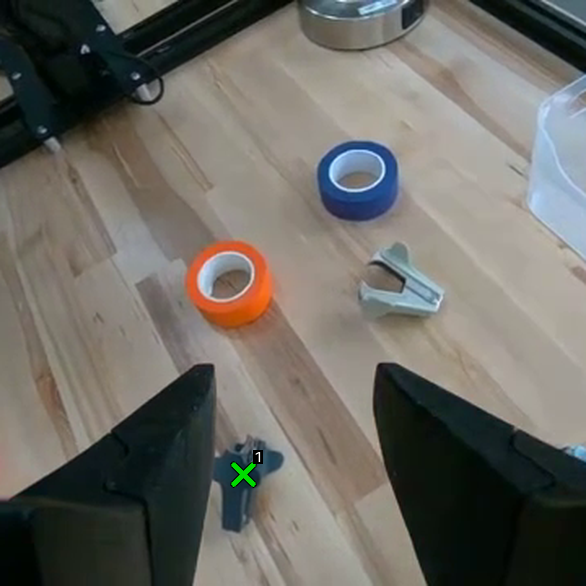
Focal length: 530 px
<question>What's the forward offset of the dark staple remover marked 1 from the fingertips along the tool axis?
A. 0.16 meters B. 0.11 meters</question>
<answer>A. 0.16 meters</answer>
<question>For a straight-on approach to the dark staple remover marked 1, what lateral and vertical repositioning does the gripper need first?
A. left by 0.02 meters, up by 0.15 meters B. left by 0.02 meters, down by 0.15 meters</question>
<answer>B. left by 0.02 meters, down by 0.15 meters</answer>
